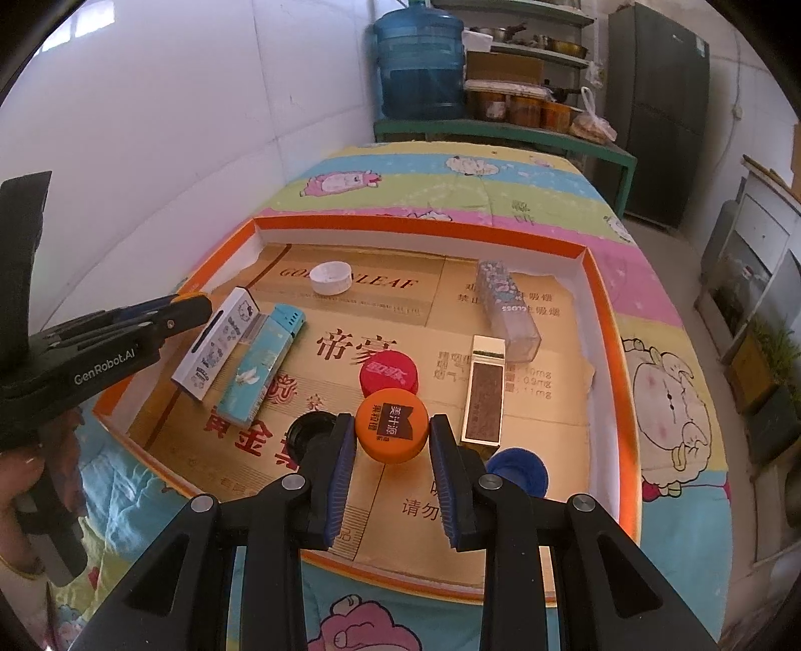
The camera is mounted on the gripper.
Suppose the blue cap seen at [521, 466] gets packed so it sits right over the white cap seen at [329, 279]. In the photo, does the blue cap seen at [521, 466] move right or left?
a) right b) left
b) left
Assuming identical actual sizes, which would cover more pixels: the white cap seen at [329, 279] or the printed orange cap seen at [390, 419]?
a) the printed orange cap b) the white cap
a) the printed orange cap
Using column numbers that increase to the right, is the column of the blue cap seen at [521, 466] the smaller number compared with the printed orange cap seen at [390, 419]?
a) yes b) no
b) no
